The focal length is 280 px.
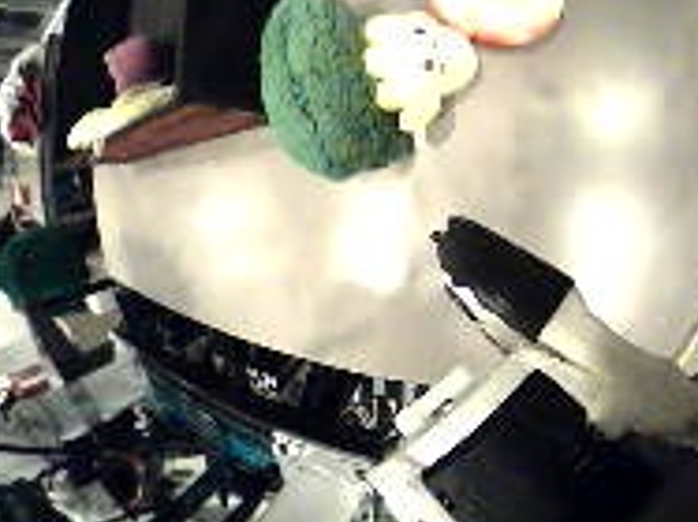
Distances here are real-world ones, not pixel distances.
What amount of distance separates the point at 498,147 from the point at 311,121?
0.154 metres

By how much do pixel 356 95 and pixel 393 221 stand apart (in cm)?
12.6

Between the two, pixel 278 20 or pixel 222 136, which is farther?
pixel 222 136

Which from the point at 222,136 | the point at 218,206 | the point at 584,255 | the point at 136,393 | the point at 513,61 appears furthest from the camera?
the point at 136,393

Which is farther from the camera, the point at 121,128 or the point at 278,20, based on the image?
the point at 121,128

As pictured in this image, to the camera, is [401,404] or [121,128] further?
[401,404]

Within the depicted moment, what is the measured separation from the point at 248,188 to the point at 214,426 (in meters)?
0.405

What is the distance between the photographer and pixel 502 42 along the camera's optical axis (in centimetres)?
15.4

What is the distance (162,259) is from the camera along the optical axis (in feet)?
1.432

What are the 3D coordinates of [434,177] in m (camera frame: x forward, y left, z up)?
(0.230, -0.075, 0.071)

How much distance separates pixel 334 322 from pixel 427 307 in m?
0.108

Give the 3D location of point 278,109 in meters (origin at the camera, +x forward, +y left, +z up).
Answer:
(0.174, 0.051, 0.103)

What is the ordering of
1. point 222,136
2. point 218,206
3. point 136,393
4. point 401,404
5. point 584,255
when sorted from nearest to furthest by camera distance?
point 584,255 → point 222,136 → point 218,206 → point 136,393 → point 401,404

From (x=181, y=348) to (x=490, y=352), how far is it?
53.6 centimetres

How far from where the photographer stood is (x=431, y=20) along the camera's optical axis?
166 mm

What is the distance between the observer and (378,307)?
0.296 meters

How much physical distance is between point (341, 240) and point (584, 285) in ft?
0.778

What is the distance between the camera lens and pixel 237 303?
384 millimetres

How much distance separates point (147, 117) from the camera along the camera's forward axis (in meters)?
0.168

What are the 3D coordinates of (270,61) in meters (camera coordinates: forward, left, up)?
(0.160, 0.057, 0.136)

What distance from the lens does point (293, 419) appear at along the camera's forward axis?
0.385 meters

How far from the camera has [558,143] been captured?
0.181 meters

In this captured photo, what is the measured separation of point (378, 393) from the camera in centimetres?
74.9
